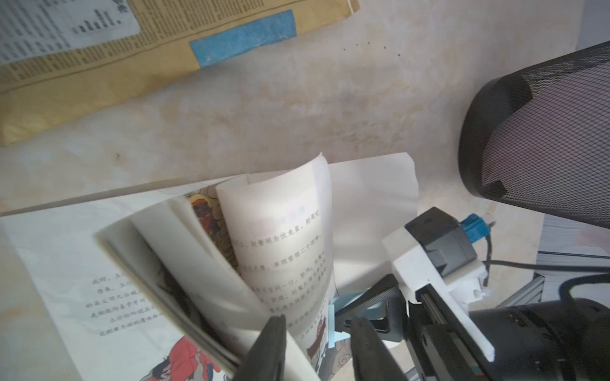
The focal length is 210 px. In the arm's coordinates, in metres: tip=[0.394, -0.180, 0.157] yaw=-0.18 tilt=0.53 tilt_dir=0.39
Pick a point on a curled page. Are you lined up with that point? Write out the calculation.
Curled page: pixel (281, 237)
Going straight down, the gripper lands at: (272, 260)
Gap right in the picture: about 0.005 m
Gap up in the picture: about 0.015 m
Picture right, in the arm's axes = (cos(yaw), sin(yaw)) = (cos(-0.18), sin(-0.18)) = (0.984, -0.179)
Picture up, in the arm's axes = (-sin(yaw), cos(yaw)) = (0.179, 0.984)
Move = gap right * picture right + gap up * picture up = 0.005 * (0.984, -0.179) + 0.015 * (0.179, 0.984) = (0.008, 0.014) m
Target = tip + move = (0.394, -0.180) + (0.008, 0.014) = (0.402, -0.166) m
Length of the move = sqrt(0.008^2 + 0.014^2) = 0.016 m
Lined up (within 0.02 m)? 0.016 < 0.02, so yes
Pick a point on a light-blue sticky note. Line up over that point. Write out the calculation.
Light-blue sticky note: pixel (344, 300)
Going straight down, the gripper lands at: (272, 260)
Gap right in the picture: about 0.080 m
Gap up in the picture: about -0.071 m
Picture right, in the arm's axes = (cos(yaw), sin(yaw)) = (cos(-0.18), sin(-0.18)) = (0.984, -0.179)
Picture up, in the arm's axes = (-sin(yaw), cos(yaw)) = (0.179, 0.984)
Move = gap right * picture right + gap up * picture up = 0.080 * (0.984, -0.179) + (-0.071) * (0.179, 0.984) = (0.066, -0.084) m
Target = tip + move = (0.394, -0.180) + (0.066, -0.084) = (0.460, -0.264) m
Length of the move = sqrt(0.066^2 + (-0.084)^2) = 0.107 m
Lined up to begin with (within 0.02 m)? 0.107 >= 0.02, so no
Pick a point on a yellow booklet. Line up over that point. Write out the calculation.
Yellow booklet: pixel (99, 83)
Going straight down, the gripper lands at: (272, 260)
Gap right in the picture: about -0.095 m
Gap up in the picture: about 0.111 m
Picture right, in the arm's axes = (cos(yaw), sin(yaw)) = (cos(-0.18), sin(-0.18)) = (0.984, -0.179)
Picture up, in the arm's axes = (-sin(yaw), cos(yaw)) = (0.179, 0.984)
Move = gap right * picture right + gap up * picture up = -0.095 * (0.984, -0.179) + 0.111 * (0.179, 0.984) = (-0.074, 0.126) m
Target = tip + move = (0.394, -0.180) + (-0.074, 0.126) = (0.320, -0.054) m
Length of the move = sqrt((-0.074)^2 + 0.126^2) = 0.146 m
Lined up to begin with (within 0.02 m)? 0.146 >= 0.02, so no
